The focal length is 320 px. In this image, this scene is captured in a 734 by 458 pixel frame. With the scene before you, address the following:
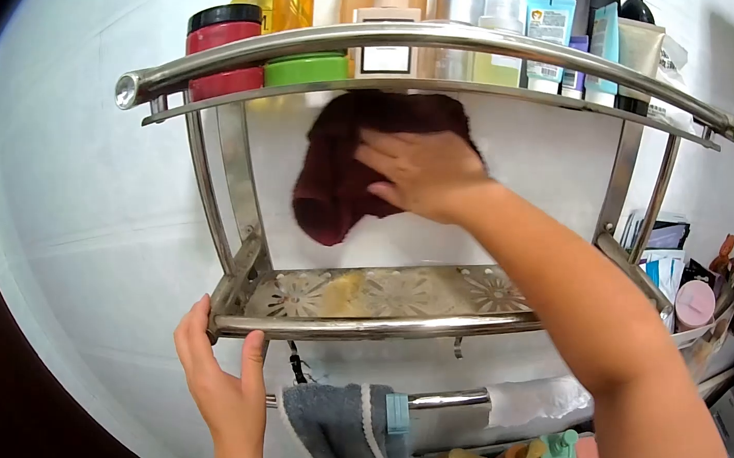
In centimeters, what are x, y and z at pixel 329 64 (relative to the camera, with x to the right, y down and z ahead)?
(-3.1, -11.5, 20.1)

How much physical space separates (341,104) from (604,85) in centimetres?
22.6

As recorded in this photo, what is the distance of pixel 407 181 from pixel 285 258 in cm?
19.1

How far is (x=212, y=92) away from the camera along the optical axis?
0.199 m

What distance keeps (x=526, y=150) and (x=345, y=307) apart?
25.3cm

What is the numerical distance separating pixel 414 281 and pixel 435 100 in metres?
0.191

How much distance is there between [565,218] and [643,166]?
13.5cm

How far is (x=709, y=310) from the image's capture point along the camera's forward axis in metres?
0.257

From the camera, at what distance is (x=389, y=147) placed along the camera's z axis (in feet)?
0.945

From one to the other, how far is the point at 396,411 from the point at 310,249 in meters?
0.210

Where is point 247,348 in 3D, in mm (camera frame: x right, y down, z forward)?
(-104, 95, 241)

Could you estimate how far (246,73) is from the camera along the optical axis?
7.89 inches

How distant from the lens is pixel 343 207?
0.308 metres

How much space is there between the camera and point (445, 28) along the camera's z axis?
0.140 m

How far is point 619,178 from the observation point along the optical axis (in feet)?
1.000

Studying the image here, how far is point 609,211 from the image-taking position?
33.0 cm

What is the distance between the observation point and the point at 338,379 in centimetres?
48.9

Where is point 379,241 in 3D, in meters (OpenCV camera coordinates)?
(0.015, 0.015, 0.374)
